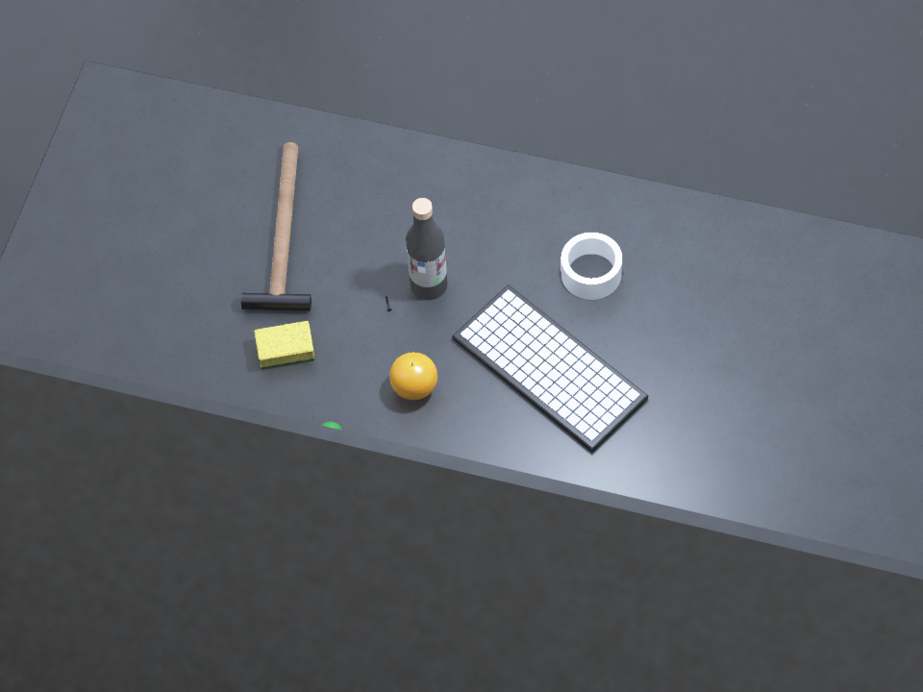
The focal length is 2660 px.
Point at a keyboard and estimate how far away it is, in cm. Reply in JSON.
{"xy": [550, 368], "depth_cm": 418.5}
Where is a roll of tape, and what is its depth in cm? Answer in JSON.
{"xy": [594, 247], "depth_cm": 429.0}
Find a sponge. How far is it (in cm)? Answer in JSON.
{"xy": [284, 345], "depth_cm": 420.4}
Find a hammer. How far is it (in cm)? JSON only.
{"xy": [281, 246], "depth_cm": 430.6}
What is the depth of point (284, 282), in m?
4.278
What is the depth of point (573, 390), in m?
4.164
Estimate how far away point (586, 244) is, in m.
4.282
